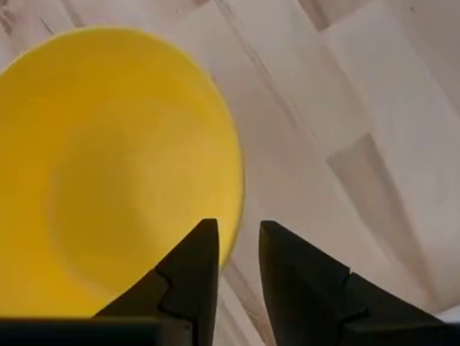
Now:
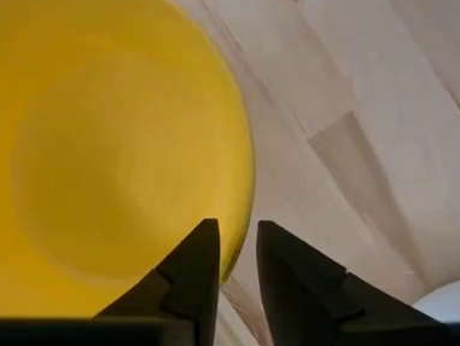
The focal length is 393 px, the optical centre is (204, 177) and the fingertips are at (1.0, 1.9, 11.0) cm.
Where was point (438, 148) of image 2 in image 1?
[452, 173]
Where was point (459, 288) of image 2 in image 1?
out of view
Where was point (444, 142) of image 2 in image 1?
[458, 167]
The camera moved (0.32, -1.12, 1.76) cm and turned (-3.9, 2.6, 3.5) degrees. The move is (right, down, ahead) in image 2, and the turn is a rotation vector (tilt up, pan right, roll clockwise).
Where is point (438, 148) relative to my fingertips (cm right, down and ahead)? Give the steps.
Match in image 1: (452, 173)
Lens distortion: small, but the point shifts too little to triangulate reliably
Estimated depth ~ 23.3 cm
Right of the camera ~ 14.1 cm
Down from the camera ~ -1.7 cm
From the fingertips = (right, down, depth) - fingertips = (14.1, -1.7, 23.3) - (1.0, 1.9, 11.0) = (13.1, -3.6, 12.3) cm
Between the fingers? no
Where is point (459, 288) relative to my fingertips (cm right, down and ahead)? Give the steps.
Match in image 1: out of view, so can't triangulate
Estimated depth ~ 21.2 cm
Right of the camera ~ 14.0 cm
Down from the camera ~ 6.1 cm
From the fingertips = (right, down, depth) - fingertips = (14.0, 6.1, 21.2) - (1.0, 1.9, 11.0) = (13.0, 4.2, 10.2) cm
Between the fingers? no
